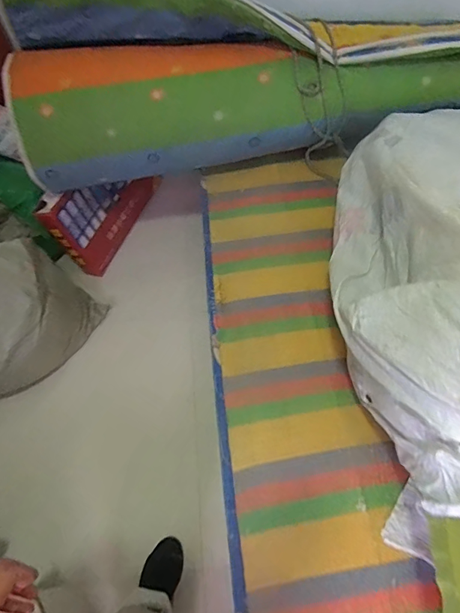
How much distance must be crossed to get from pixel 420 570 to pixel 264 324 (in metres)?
0.605

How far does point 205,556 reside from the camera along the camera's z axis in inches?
44.45

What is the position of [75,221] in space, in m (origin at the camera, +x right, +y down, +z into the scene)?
(-0.571, -0.318, 1.487)

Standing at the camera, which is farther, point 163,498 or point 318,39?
point 163,498

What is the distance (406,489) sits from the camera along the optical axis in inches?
33.81

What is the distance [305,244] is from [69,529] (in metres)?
1.125

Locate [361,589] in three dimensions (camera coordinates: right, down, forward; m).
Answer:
(0.252, 0.541, 0.794)

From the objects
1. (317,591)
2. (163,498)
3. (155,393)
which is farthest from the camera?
(155,393)

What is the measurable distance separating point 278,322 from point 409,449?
0.454 metres

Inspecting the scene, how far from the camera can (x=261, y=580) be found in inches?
31.78

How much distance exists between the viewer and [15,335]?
1193mm

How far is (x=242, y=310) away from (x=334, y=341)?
0.842 ft

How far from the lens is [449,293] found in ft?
2.252

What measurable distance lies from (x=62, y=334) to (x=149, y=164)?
2.033 ft

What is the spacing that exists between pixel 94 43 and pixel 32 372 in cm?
103.2

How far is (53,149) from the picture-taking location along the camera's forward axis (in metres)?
1.193

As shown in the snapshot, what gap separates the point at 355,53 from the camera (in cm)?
116.7

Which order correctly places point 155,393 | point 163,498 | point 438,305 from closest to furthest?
point 438,305
point 163,498
point 155,393

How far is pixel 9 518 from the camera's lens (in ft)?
4.142

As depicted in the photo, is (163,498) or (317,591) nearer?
(317,591)

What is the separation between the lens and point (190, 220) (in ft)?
5.173

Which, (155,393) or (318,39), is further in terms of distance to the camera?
(155,393)

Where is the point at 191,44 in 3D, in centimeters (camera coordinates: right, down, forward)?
(-11.9, -80.8, 121.3)
